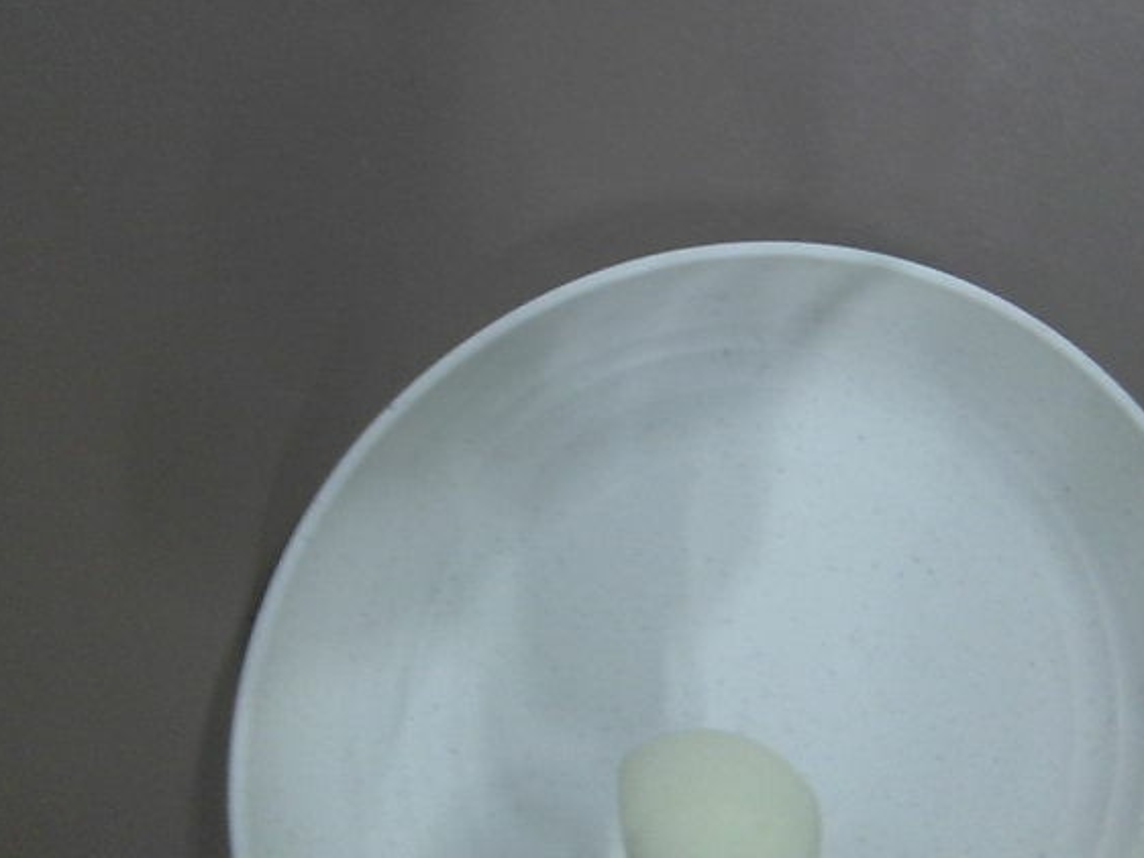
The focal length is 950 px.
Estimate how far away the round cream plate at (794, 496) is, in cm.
19.9
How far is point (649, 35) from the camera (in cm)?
21.3
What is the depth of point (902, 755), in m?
0.202
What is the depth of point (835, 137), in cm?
21.4
